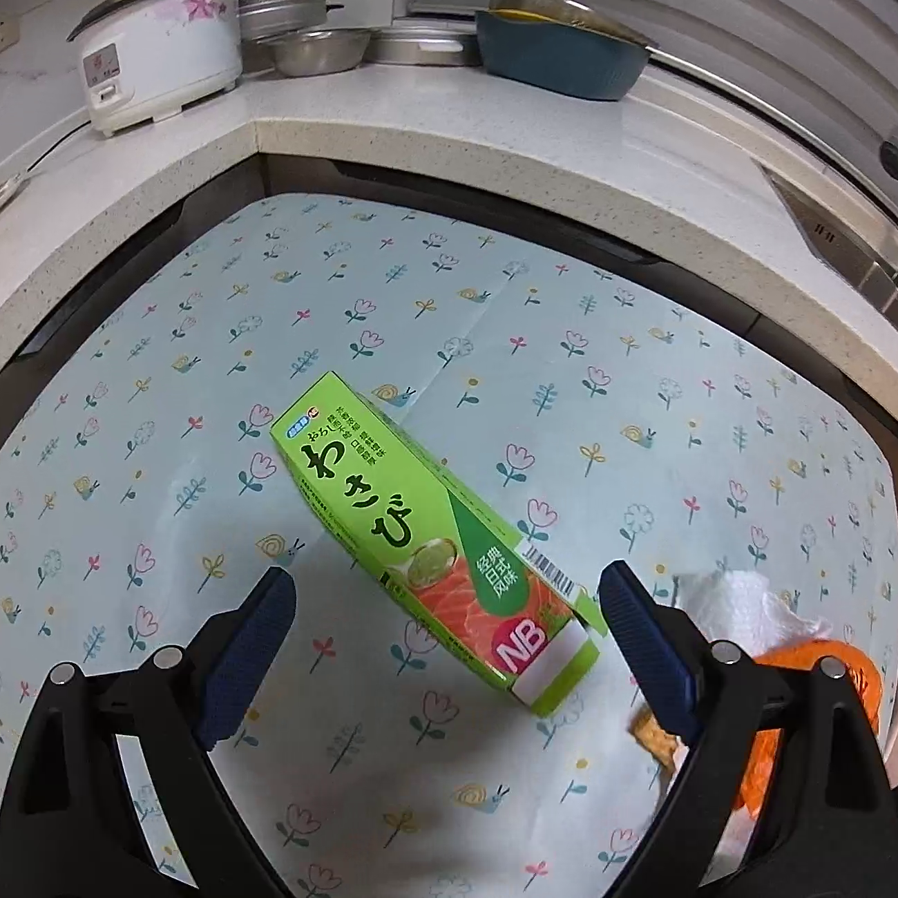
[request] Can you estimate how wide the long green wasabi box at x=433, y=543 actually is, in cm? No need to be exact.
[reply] The long green wasabi box at x=433, y=543: about 5 cm.
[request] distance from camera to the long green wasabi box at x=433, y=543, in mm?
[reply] Around 158 mm.
